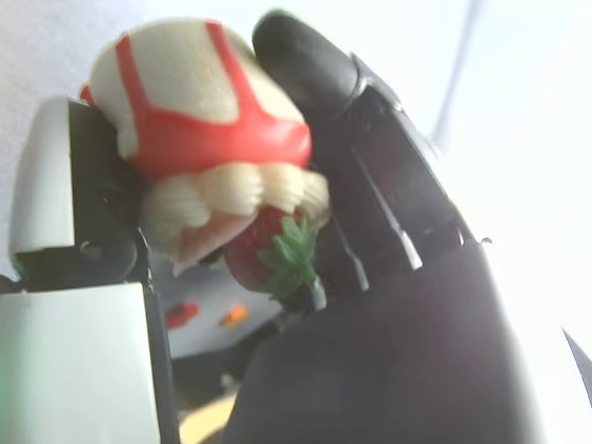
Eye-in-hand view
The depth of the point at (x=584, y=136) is 313mm.
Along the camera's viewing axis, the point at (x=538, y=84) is 313mm out.
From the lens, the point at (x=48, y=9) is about 142mm away.
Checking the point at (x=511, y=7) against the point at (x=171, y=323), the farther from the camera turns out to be the point at (x=171, y=323).
